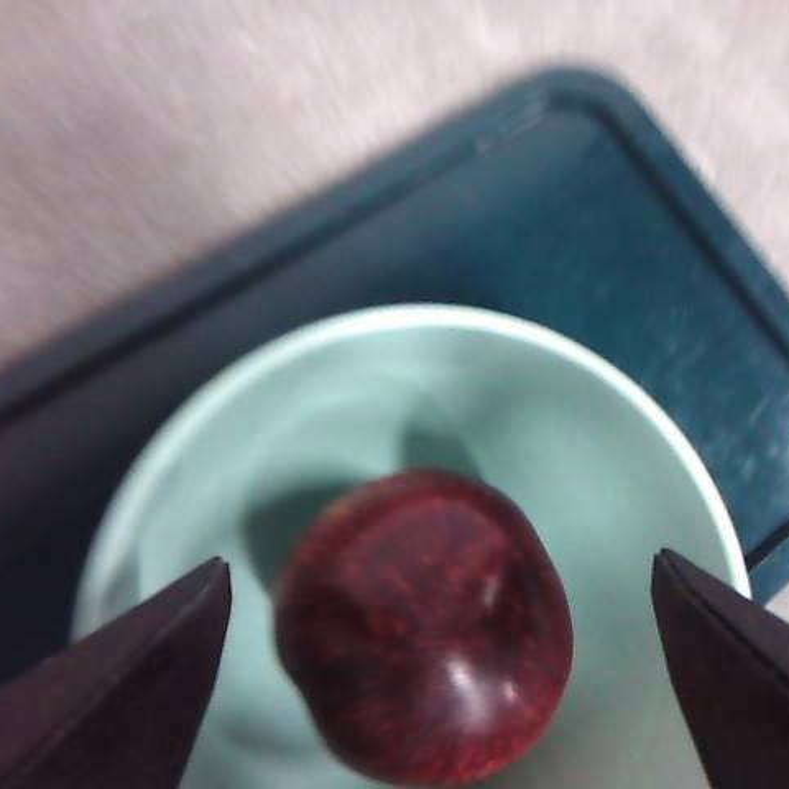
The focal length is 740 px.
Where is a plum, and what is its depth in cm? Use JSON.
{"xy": [428, 622], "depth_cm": 13.2}
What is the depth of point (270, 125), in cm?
21.5
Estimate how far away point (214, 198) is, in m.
0.207
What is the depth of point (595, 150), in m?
0.233
